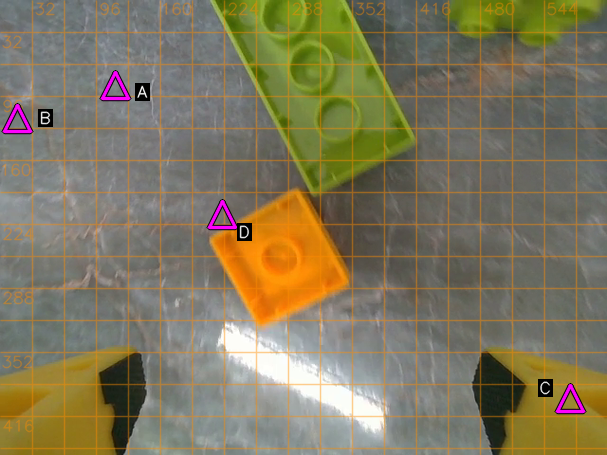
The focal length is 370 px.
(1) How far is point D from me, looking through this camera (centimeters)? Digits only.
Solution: 12.5
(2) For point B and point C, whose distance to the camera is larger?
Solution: point B
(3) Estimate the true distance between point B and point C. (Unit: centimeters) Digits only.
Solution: 17.9
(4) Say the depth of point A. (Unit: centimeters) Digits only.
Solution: 12.4
